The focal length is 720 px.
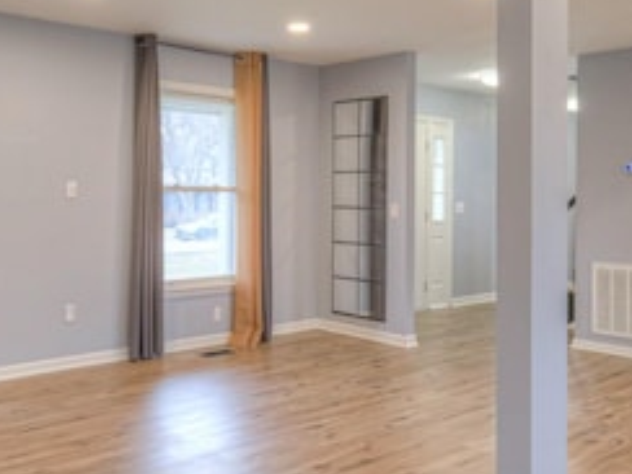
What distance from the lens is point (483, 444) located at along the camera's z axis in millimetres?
4109

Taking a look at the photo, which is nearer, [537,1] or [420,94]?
[537,1]

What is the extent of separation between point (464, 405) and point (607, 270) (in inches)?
92.2

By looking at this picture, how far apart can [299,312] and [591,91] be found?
134 inches

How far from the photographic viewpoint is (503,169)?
8.13ft

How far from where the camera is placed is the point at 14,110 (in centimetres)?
516

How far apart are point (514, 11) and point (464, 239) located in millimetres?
6925

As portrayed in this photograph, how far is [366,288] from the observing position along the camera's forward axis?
7.05m

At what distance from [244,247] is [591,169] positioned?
10.4 feet

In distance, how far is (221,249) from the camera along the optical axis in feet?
22.0

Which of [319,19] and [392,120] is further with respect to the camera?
[392,120]

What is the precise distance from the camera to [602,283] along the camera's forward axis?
6471mm

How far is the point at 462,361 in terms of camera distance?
20.1ft

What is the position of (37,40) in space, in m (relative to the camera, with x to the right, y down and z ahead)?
(-2.10, -1.49, 5.25)

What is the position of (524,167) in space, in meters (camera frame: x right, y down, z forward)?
(0.69, -0.24, 2.43)

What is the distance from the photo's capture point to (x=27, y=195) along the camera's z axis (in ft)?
17.3

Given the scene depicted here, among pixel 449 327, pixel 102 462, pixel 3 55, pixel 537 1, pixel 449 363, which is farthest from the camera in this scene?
pixel 449 327

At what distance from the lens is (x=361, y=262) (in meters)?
7.10

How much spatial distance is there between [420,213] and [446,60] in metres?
2.22

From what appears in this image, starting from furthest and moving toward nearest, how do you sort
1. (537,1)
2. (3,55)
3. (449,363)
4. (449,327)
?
1. (449,327)
2. (449,363)
3. (3,55)
4. (537,1)

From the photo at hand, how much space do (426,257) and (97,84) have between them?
4658mm

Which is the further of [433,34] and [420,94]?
[420,94]

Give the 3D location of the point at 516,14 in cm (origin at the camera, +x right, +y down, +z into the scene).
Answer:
(67, -75, 242)
